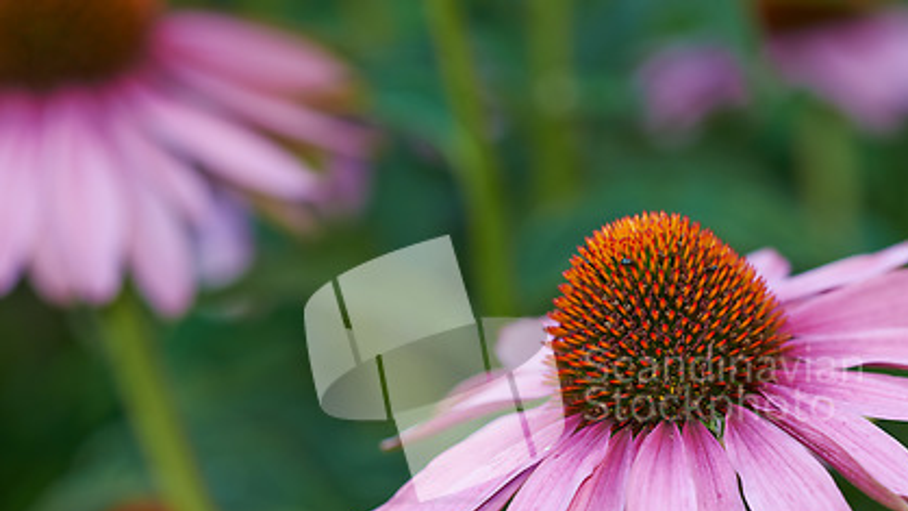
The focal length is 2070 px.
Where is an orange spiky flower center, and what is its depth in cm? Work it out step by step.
Location: (661, 325)
Edge pixels: (552, 329), (780, 325)
Size in pixels = √((780 - 552)² + (329 - 325)²) = 228 px
True size ≈ 3.3 cm
Distance = focal length · true size / size in pixels = 2070 · 3.3 / 228 = 30.0 cm
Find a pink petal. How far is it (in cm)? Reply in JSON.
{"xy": [902, 396], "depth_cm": 27.9}
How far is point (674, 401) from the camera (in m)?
0.287
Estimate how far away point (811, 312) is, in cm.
30.8
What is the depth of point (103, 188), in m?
0.416
